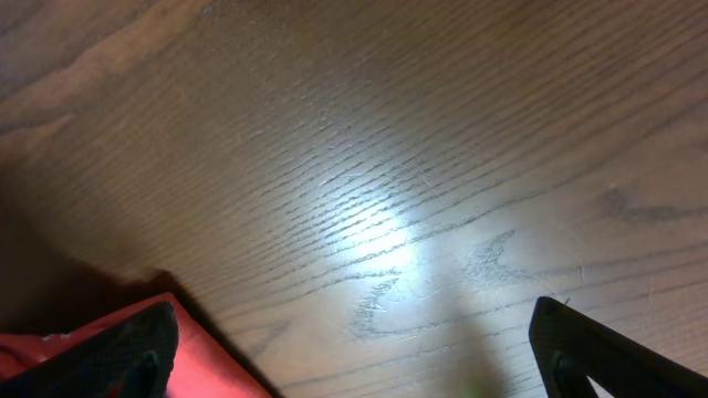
Operator: Can you tell how far pixel x=576, y=62 is from the camera? Answer in cm. Format: JSON
Robot: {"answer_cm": 16.9}
Operator: Say whether pixel x=35, y=93 sits closer to the lens than pixel x=228, y=381 does. Format: JSON
Robot: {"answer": true}
Operator: Pixel x=344, y=79 — depth? Answer in cm. Format: JSON
Robot: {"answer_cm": 18.1}
Operator: does pixel x=92, y=287 exceed 20 cm in distance from the camera
Format: JSON
Robot: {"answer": true}
Operator: Need depth of pixel x=660, y=152 from the camera. Answer in cm. Format: JSON
Robot: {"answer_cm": 18.3}
